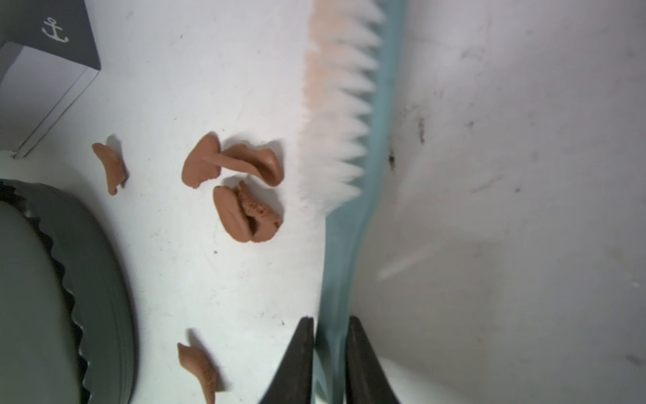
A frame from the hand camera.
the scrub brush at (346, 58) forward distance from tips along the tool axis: 1 in
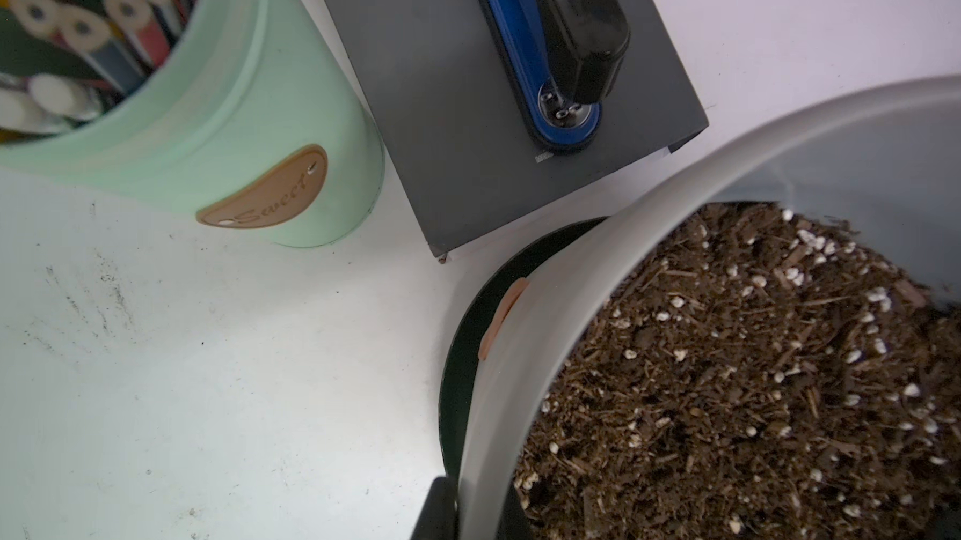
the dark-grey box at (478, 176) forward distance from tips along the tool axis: 6 in
